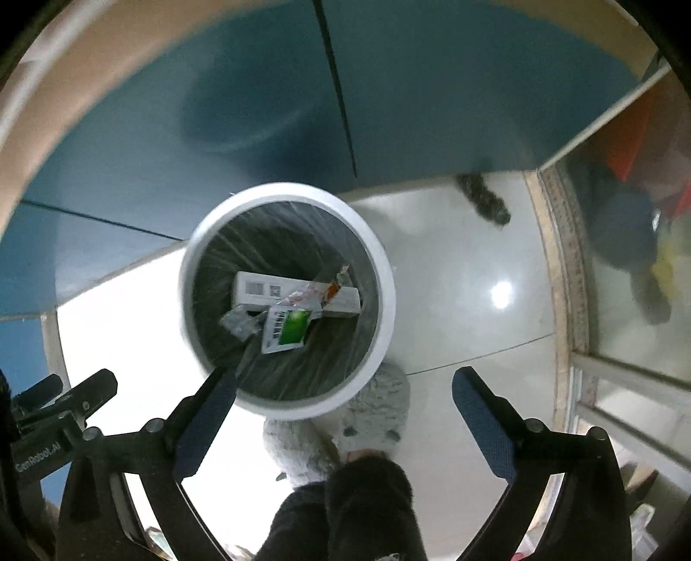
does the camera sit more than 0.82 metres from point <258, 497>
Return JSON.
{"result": false}
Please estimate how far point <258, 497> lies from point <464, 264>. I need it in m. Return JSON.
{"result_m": 0.60}
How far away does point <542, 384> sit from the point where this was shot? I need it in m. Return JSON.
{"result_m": 0.36}
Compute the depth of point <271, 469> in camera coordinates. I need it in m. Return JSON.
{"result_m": 0.42}
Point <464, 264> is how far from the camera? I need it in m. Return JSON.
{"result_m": 0.38}
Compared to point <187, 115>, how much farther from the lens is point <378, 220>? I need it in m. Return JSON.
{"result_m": 0.25}
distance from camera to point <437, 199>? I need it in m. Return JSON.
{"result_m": 0.38}
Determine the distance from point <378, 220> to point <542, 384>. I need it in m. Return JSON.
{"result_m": 0.41}
